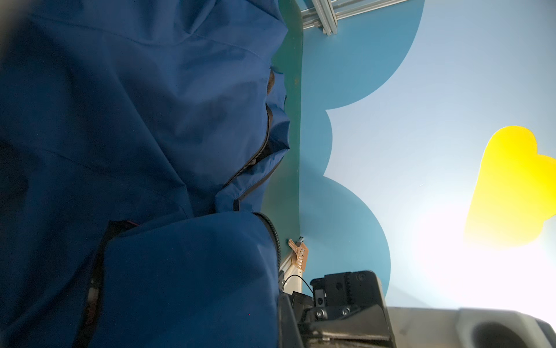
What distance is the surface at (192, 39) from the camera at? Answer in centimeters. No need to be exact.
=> around 19 centimeters
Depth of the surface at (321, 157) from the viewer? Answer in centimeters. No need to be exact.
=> around 67 centimeters
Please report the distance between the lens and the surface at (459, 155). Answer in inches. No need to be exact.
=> around 19 inches
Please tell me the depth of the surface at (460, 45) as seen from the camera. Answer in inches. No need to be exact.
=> around 18 inches
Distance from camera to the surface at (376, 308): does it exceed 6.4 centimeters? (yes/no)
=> yes
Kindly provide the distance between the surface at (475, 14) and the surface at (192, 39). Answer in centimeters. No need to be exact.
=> around 62 centimeters
